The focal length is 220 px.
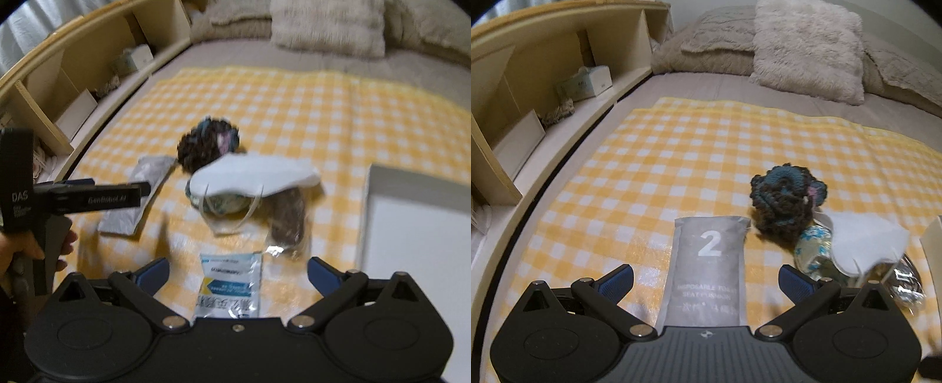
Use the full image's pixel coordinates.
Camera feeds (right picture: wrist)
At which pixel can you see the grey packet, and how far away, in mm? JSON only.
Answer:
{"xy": [708, 271], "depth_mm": 179}

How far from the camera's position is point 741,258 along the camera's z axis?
0.200 m

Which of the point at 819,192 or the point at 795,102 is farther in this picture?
the point at 795,102

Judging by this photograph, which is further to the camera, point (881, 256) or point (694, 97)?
point (694, 97)

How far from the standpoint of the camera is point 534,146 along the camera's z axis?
0.343 metres

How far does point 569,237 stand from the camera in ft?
0.720

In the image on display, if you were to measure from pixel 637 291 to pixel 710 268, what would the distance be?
0.071 metres

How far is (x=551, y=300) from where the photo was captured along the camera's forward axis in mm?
69

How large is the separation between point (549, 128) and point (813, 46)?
730mm

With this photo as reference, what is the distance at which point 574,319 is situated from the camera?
0.059 metres

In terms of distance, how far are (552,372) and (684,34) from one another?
87.5 centimetres

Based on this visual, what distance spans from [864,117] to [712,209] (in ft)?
1.706

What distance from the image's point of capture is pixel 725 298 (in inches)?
6.49

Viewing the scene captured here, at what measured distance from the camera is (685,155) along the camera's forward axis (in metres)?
0.326

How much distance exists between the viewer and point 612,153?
330 mm

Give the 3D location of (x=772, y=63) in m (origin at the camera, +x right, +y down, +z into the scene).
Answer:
(0.192, -0.438, 0.505)

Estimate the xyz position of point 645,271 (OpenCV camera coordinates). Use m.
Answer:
(-0.058, 0.054, 0.200)

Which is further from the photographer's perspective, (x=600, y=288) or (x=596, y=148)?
(x=596, y=148)
